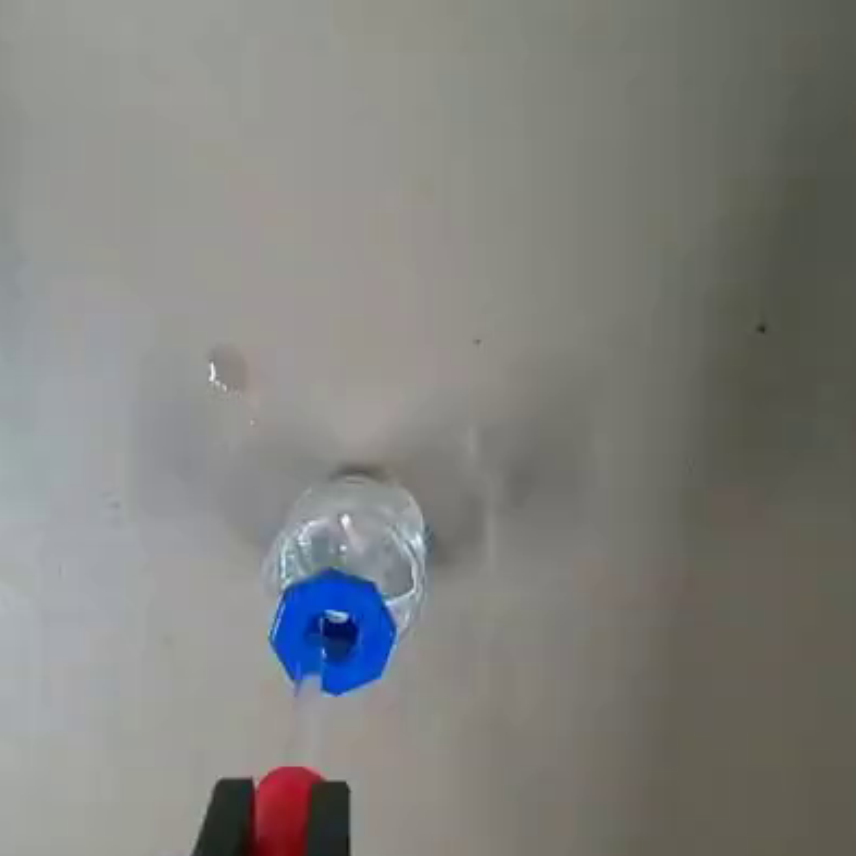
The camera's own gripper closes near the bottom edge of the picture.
### Looking at the image, is the dropper bottle located at (345, 571) situated on the gripper's left or right? Format: JSON
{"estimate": "right"}

### Quick one: fingertip distance to the red dropper located at (279, 837)? Answer in centimeters. Format: JSON
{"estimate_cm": 1.2}

### Need depth of the dropper bottle located at (345, 571) from the camera. Answer in centimeters. Format: JSON
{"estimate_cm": 24.8}

